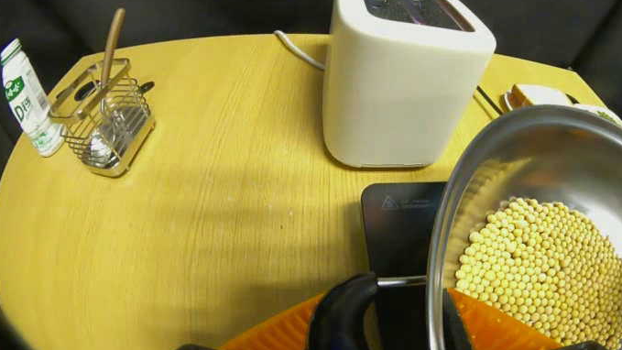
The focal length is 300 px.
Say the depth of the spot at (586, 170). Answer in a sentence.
I'd estimate 6.5 inches.
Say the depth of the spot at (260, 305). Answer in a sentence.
I'd estimate 8.6 inches.
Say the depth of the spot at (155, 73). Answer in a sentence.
I'd estimate 16.3 inches.
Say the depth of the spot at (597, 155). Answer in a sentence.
I'd estimate 6.1 inches.
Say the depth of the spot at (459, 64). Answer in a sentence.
I'd estimate 6.9 inches.
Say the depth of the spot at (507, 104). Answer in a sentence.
I'd estimate 13.1 inches.
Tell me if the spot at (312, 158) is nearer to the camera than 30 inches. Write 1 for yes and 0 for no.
1
